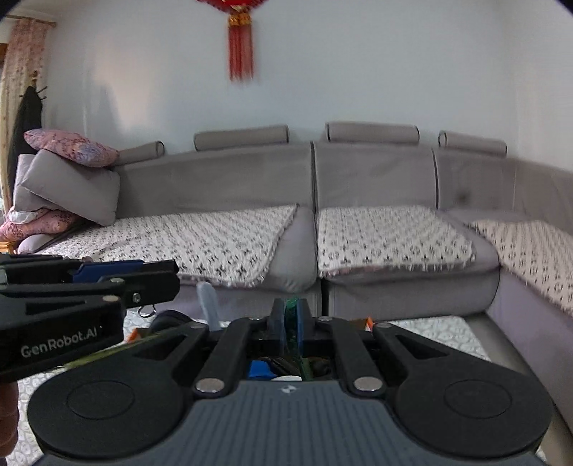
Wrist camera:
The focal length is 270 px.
Camera distance of the patterned cloth seen at (444, 329) (centimeters)? Return JSON. Answer: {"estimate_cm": 34.5}
I want to know how far the red knot ornament seen at (241, 43) is from the camera. Report lengths in centimeters. Return JSON. Answer: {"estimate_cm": 113.1}
Between the surface at (200, 243) and the surface at (409, 164), which is further from where the shot was taken? Return JSON. Answer: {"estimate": "surface at (409, 164)"}
